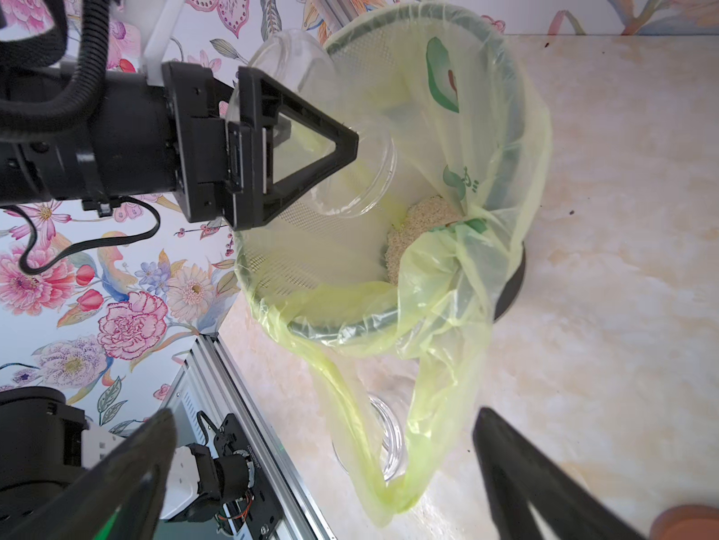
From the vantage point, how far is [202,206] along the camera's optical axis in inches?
5.08

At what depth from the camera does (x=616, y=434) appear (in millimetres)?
318

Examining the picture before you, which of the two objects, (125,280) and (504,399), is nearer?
(504,399)

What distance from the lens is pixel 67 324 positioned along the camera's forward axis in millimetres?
501

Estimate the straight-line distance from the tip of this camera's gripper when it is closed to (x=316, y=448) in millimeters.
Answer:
435

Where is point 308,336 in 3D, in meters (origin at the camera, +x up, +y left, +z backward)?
(-0.039, 0.033, -0.191)

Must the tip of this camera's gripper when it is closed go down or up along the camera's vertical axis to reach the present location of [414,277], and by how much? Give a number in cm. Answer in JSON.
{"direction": "up", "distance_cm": 4.4}

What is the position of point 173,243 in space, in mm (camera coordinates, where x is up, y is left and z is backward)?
(51, 379, -569)

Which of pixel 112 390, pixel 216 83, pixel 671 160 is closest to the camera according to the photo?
pixel 216 83

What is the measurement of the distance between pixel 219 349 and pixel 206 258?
19.6cm

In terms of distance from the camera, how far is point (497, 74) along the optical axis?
0.172 meters

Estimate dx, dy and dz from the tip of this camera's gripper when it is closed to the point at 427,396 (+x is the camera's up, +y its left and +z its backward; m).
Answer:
(-0.014, -0.046, -0.070)

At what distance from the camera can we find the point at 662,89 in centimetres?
36.0

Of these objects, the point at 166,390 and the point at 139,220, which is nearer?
the point at 139,220

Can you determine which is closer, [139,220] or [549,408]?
[549,408]

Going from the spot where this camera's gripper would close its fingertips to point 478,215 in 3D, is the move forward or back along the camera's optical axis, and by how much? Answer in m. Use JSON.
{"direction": "forward", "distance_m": 0.053}

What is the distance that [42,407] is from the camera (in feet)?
0.758

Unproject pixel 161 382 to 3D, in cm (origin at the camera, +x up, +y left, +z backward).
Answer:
(-25.9, 49.1, -70.2)

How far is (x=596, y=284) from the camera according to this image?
0.350m

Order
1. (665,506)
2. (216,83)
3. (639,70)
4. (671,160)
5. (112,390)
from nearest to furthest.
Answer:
(216,83)
(665,506)
(671,160)
(639,70)
(112,390)

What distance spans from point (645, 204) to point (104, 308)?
82.0cm

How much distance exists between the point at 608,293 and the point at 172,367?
826 millimetres

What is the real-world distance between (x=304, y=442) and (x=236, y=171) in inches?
18.46

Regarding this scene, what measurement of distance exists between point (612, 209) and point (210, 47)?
603mm

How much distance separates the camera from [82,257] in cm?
47.1

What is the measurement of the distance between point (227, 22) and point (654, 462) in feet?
2.428

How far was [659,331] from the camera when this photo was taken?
0.320 m
